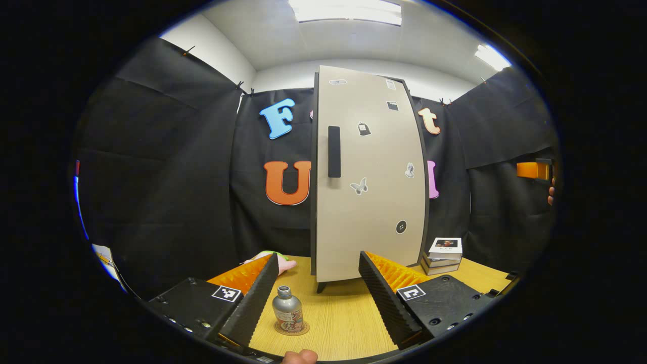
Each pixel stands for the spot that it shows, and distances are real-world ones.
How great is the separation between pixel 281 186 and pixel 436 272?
93.2 cm

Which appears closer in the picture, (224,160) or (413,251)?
(413,251)

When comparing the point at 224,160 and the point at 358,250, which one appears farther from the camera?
the point at 224,160

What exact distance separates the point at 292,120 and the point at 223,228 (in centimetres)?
90.7

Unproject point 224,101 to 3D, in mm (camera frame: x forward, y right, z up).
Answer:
(814, -659, 627)

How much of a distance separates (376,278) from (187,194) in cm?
90.5

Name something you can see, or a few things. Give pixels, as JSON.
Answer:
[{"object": "bottle", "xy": [286, 309]}]

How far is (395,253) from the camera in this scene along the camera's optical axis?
1.290 ft

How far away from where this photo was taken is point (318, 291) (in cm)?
46.1

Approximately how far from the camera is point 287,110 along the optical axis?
1.026 metres

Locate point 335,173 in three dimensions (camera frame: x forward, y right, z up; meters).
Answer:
(0.373, 0.033, 0.027)

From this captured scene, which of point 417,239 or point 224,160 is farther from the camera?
point 224,160

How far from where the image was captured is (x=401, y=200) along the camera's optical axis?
0.412m

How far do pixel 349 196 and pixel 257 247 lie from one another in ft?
2.641

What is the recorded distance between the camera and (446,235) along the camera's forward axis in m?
0.818

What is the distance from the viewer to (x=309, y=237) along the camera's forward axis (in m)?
0.832

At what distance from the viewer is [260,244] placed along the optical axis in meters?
0.886

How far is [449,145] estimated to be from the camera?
2.823 ft
